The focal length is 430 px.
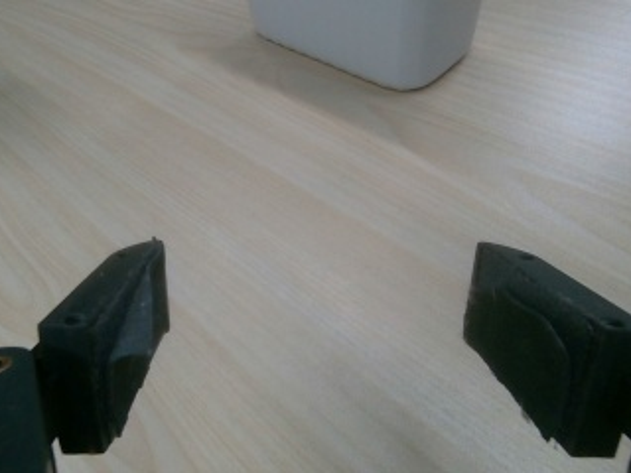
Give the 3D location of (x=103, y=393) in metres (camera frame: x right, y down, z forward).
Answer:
(-0.033, 0.025, 0.064)

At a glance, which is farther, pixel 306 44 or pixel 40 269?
pixel 306 44

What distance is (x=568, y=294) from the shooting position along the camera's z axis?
0.249 feet

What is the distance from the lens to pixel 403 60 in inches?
9.02

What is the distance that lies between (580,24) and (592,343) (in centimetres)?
27.4

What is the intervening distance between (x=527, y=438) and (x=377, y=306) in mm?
65

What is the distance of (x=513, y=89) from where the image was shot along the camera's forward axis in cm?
24.3

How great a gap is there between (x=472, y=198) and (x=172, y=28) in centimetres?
26.3

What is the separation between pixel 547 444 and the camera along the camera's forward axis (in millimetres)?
143

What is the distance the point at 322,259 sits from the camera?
0.190 m

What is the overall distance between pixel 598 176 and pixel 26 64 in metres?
0.389

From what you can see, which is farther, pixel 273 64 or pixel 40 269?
pixel 273 64

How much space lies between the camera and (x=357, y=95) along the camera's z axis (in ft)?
0.828

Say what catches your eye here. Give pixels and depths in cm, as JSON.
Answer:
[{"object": "tub", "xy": [373, 34], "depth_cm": 22.6}]

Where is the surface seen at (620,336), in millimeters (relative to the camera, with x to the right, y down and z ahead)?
(45, 15, 68)

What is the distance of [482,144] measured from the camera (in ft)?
0.725

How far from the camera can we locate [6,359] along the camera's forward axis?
0.193 ft

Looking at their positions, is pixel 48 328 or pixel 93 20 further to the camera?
pixel 93 20
